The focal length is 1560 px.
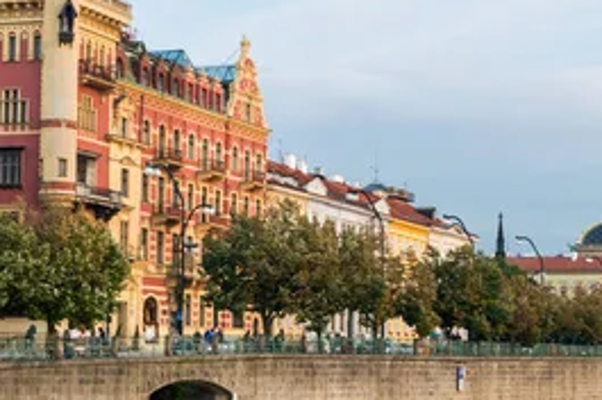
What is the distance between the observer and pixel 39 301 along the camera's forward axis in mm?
72443

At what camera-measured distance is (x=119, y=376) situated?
74.1 m

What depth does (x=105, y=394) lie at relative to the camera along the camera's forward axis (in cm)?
7323

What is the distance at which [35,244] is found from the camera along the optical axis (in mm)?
73025

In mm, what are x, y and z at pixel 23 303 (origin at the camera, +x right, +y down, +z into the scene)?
(-12901, 4797, 72084)

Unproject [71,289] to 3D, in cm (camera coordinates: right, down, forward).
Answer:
(-1093, 426, 7393)

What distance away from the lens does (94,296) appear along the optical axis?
7484 centimetres

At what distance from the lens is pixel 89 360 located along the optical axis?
7192cm

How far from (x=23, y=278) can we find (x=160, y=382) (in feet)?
31.1

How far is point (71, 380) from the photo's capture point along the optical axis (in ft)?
234

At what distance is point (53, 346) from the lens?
71611 millimetres

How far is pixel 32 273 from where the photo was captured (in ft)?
235

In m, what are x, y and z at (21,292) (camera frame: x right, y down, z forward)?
(-12.86, 4.22, 71.31)
